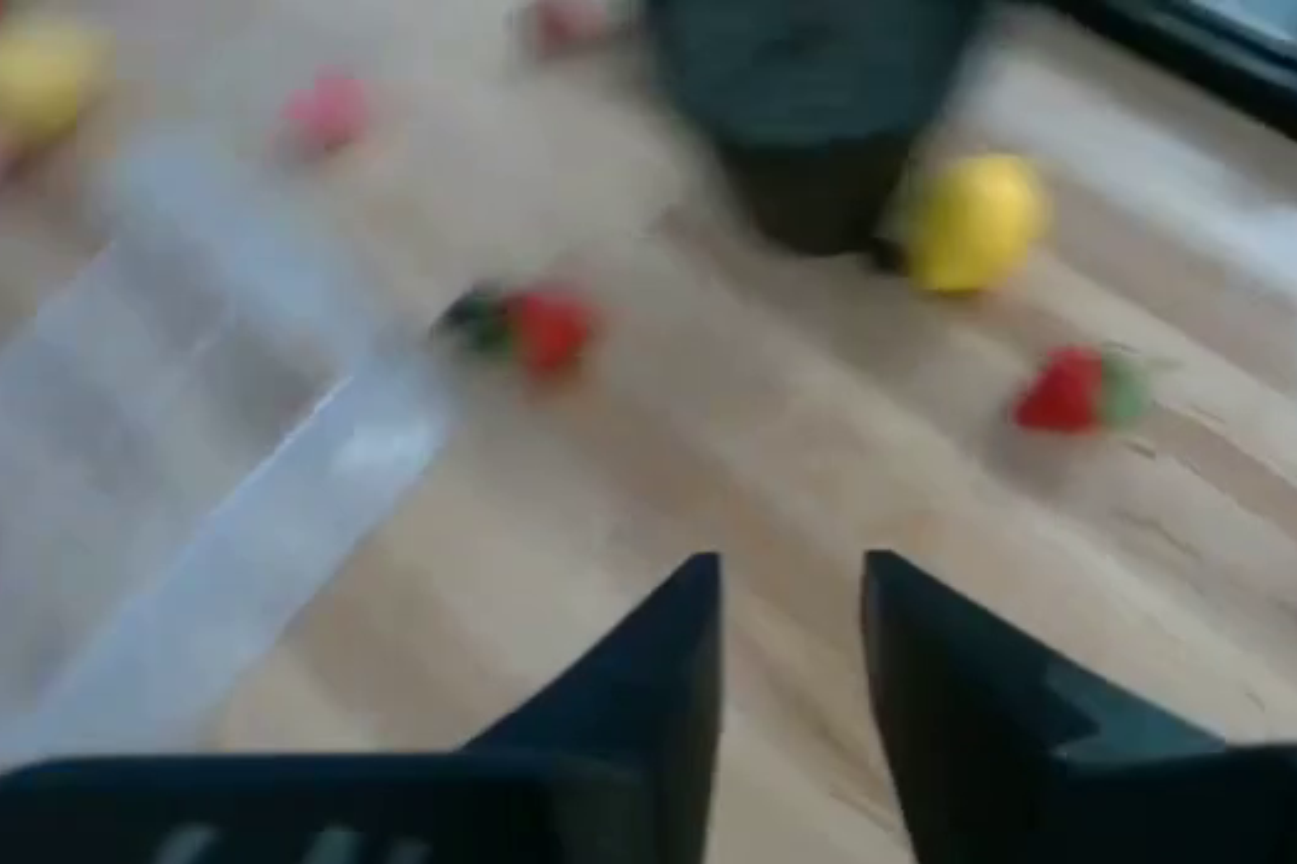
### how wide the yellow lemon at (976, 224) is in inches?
2

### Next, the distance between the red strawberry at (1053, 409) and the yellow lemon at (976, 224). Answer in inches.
3

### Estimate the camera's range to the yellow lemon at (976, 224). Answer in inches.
11

